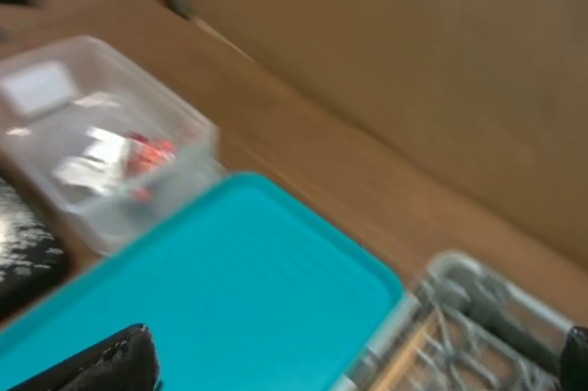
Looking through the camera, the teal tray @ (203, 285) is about 495 millimeters away.
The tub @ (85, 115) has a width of 208 millimeters.
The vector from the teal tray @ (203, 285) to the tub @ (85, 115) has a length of 390 millimeters.
